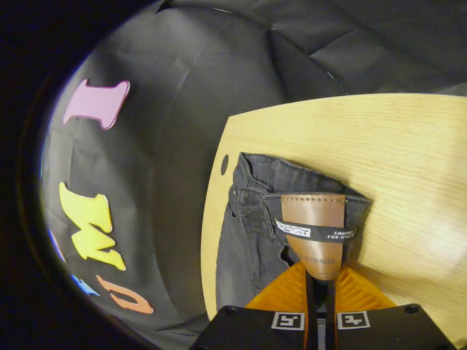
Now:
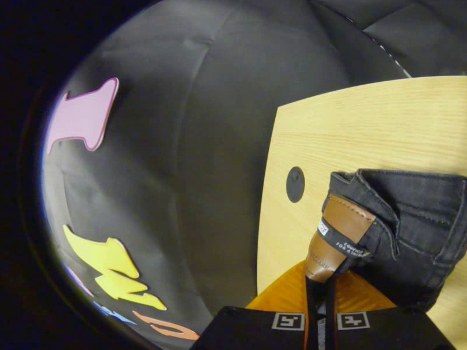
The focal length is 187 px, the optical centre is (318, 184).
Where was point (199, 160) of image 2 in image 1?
[173, 146]
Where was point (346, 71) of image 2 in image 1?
[284, 92]
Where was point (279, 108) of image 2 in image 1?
[229, 117]
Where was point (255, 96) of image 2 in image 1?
[215, 107]
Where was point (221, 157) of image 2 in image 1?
[187, 146]
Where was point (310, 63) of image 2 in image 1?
[256, 85]
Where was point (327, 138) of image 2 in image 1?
[240, 137]
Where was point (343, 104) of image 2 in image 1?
[249, 119]
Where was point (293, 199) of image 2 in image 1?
[222, 174]
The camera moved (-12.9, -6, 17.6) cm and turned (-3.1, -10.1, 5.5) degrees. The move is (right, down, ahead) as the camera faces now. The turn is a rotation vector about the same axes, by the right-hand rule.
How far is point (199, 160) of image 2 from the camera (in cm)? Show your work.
In image 1: (173, 146)
Lens distortion: too large to triangulate
Depth by eye ≈ 31.3 cm
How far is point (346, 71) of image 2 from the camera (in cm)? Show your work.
In image 1: (284, 92)
Lens distortion: too large to triangulate
Depth by eye ≈ 40.5 cm
